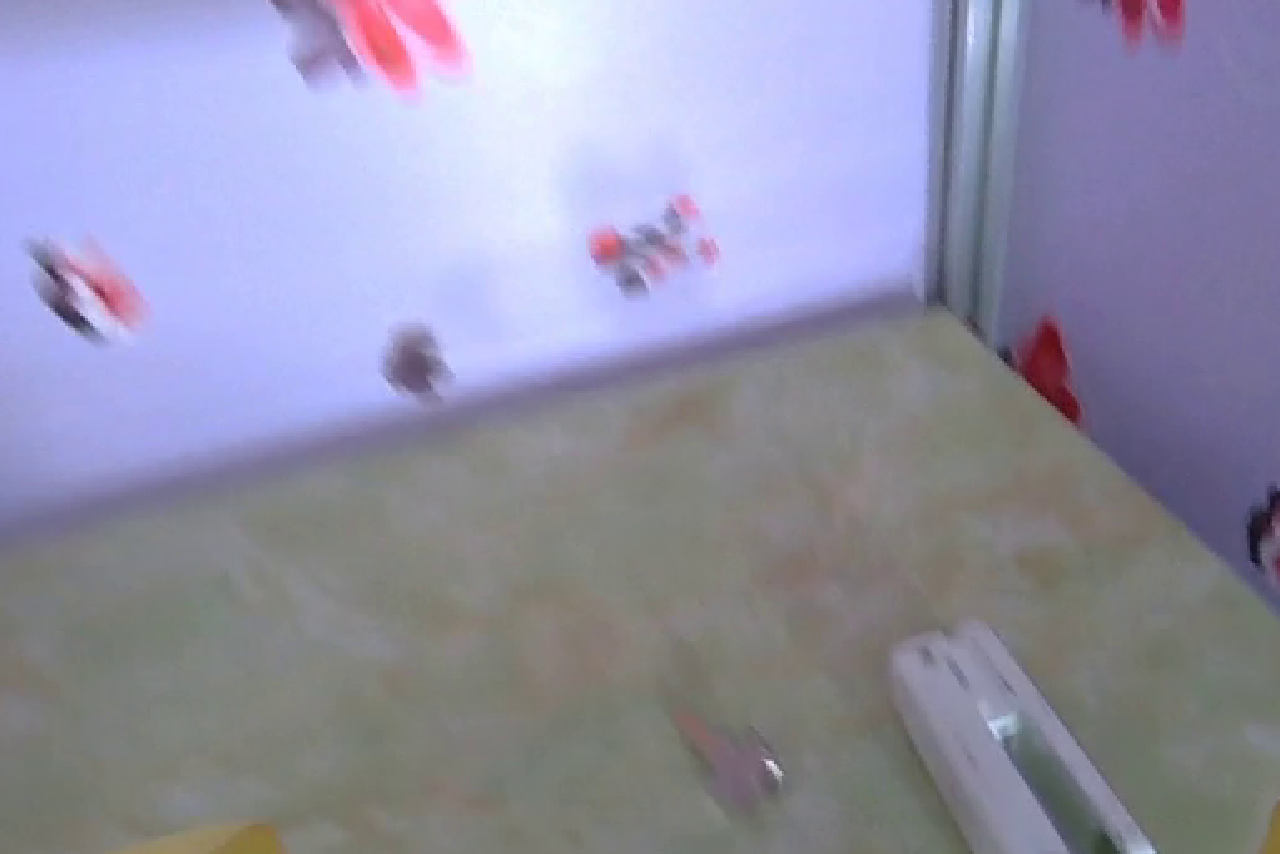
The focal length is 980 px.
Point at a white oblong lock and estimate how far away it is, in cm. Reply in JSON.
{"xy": [1023, 790], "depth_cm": 28.2}
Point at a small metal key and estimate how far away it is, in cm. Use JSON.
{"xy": [735, 765], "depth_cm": 33.1}
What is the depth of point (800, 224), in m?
0.548
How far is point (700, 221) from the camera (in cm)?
52.5
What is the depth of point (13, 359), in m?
0.444
